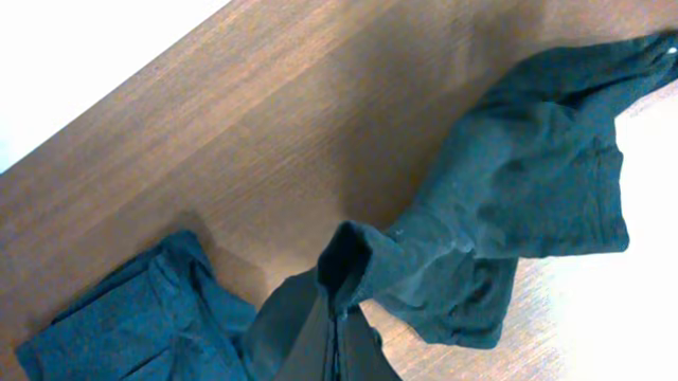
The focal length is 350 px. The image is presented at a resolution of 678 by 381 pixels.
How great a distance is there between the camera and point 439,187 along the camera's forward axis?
0.372 m

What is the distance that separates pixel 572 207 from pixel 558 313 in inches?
4.86

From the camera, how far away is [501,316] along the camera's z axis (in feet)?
1.194

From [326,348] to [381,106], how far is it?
15.48 inches

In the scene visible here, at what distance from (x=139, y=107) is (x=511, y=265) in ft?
1.674

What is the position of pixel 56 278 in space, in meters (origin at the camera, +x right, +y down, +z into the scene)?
(-0.384, 0.119, 0.459)

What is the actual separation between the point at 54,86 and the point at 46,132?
9.0cm

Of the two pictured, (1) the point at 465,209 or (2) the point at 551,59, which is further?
(2) the point at 551,59

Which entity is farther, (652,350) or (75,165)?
(75,165)

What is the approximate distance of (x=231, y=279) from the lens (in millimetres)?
432

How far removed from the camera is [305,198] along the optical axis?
0.431 meters

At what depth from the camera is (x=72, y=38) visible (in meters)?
0.381

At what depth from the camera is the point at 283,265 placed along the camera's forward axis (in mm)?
427

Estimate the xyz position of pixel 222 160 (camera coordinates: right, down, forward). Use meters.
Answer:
(-0.154, -0.040, 0.448)

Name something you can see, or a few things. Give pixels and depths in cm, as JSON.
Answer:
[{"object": "bunched cloth", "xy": [509, 181], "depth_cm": 37.3}]

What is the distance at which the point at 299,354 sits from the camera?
0.063 meters

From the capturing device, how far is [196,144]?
454 mm

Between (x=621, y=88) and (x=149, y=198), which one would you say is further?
(x=149, y=198)
